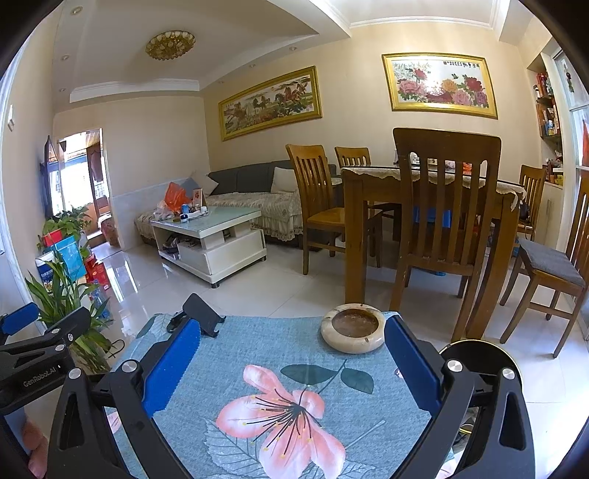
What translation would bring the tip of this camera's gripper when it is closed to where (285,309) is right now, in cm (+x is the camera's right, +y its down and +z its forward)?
(-3.4, 29.1, 116.5)

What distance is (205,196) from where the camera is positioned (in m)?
3.40

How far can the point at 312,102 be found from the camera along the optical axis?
2.29m

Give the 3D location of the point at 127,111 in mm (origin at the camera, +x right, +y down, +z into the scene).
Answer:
(-2516, -2186, 2247)

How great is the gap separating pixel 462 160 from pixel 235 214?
157.5cm

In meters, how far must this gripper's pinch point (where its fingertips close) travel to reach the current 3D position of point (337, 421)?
0.26

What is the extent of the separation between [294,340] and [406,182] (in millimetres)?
703

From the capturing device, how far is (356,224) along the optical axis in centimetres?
102.2

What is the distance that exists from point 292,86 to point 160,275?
2.69 m

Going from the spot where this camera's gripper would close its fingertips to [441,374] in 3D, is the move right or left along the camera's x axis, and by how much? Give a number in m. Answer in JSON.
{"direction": "right", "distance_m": 0.056}

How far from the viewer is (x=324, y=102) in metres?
2.21

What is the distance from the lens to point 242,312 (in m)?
1.30

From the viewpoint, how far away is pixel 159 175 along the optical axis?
9.937 ft

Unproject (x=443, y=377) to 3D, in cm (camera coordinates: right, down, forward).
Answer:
(5.7, 4.6, 6.1)

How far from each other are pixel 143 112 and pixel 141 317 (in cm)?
320.6

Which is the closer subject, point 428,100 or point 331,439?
point 331,439

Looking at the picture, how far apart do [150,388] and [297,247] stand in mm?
2084

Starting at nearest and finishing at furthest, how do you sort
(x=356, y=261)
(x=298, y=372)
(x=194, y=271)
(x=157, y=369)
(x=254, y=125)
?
(x=157, y=369) → (x=298, y=372) → (x=356, y=261) → (x=194, y=271) → (x=254, y=125)

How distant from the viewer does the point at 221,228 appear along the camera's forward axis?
155.2cm

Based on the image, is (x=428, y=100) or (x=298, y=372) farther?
(x=428, y=100)

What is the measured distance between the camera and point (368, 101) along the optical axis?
193.5 centimetres

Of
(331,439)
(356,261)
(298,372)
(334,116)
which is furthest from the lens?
(334,116)

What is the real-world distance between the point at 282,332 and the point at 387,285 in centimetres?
114.5

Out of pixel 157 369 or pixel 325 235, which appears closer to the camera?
pixel 157 369

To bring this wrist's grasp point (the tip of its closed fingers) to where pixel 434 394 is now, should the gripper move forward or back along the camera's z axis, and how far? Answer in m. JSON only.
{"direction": "back", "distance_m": 0.072}

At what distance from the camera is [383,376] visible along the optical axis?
1.067ft

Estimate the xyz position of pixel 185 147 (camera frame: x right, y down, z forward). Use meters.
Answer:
(-1.811, -1.815, 3.264)
